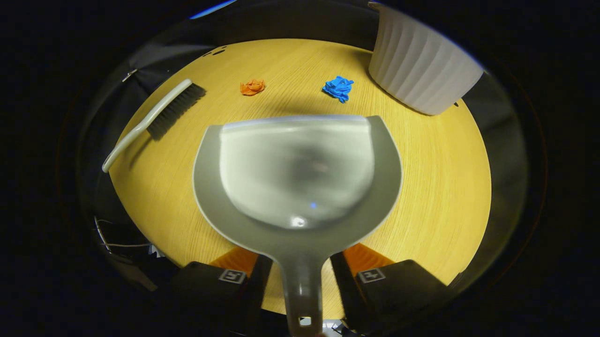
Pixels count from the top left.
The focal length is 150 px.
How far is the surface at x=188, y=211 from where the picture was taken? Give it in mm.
155 millimeters
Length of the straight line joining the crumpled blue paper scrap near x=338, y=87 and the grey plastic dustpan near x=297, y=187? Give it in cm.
17 centimeters
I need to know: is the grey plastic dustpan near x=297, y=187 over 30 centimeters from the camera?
No
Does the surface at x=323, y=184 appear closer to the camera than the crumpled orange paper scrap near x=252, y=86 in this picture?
Yes
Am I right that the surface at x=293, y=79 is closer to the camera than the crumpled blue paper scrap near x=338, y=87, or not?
No
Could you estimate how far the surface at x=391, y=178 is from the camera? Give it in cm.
13 centimeters
